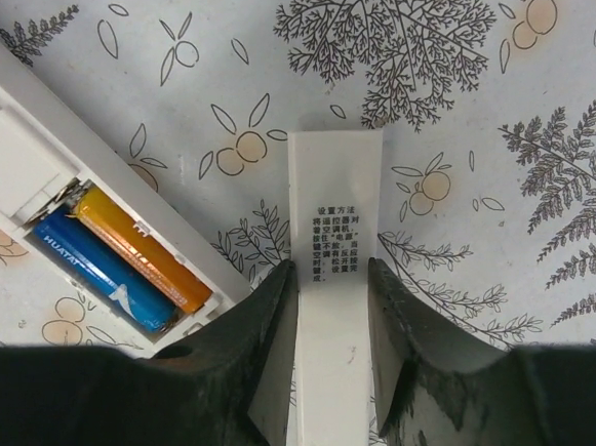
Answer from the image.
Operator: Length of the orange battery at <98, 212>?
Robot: 0.043 meters
